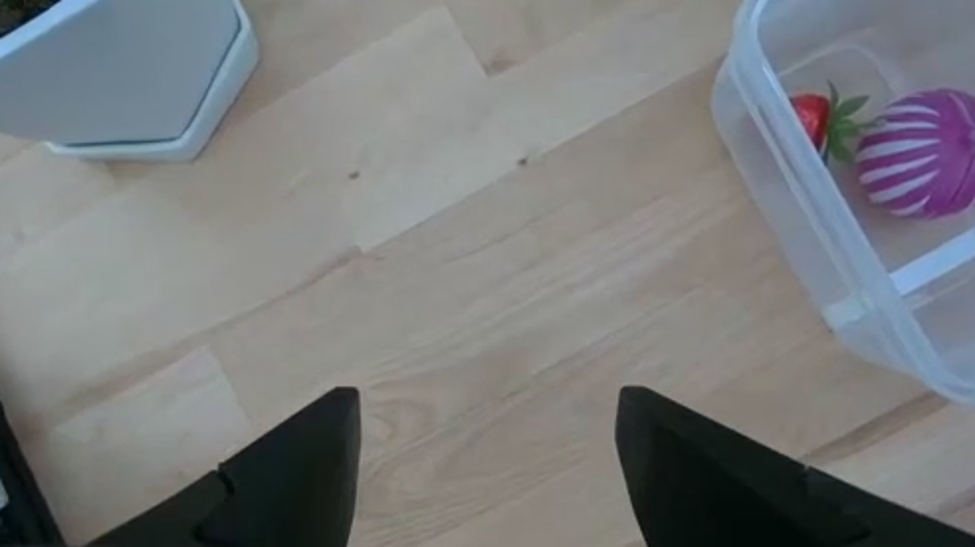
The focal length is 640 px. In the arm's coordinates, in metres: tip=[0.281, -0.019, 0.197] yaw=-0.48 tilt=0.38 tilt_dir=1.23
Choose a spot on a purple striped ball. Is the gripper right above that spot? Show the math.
Purple striped ball: pixel (934, 151)
Where the gripper would land: (480, 358)
Offset right in the picture: about 0.186 m
Offset up in the picture: about 0.088 m
Picture right, in the arm's axes = (cos(yaw), sin(yaw)) = (cos(-0.48), sin(-0.48)) = (0.887, -0.462)
Picture up, in the arm's axes = (-sin(yaw), cos(yaw)) = (0.462, 0.887)
Move = offset right * picture right + offset up * picture up = 0.186 * (0.887, -0.462) + 0.088 * (0.462, 0.887) = (0.206, -0.008) m
Goal = tip + move = (0.281, -0.019) + (0.206, -0.008) = (0.487, -0.027) m
Length of the move = sqrt(0.206^2 + (-0.008)^2) = 0.206 m
Lined up (within 0.02 m)? 0.206 >= 0.02, so no
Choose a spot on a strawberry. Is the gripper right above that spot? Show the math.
Strawberry: pixel (823, 113)
Where the gripper would land: (480, 358)
Offset right in the picture: about 0.151 m
Offset up in the picture: about 0.109 m
Picture right, in the arm's axes = (cos(yaw), sin(yaw)) = (cos(-0.48), sin(-0.48)) = (0.887, -0.462)
Picture up, in the arm's axes = (-sin(yaw), cos(yaw)) = (0.462, 0.887)
Move = offset right * picture right + offset up * picture up = 0.151 * (0.887, -0.462) + 0.109 * (0.462, 0.887) = (0.184, 0.027) m
Goal = tip + move = (0.281, -0.019) + (0.184, 0.027) = (0.465, 0.008) m
Length of the move = sqrt(0.184^2 + 0.027^2) = 0.186 m
Lined up (within 0.02 m)? 0.186 >= 0.02, so no
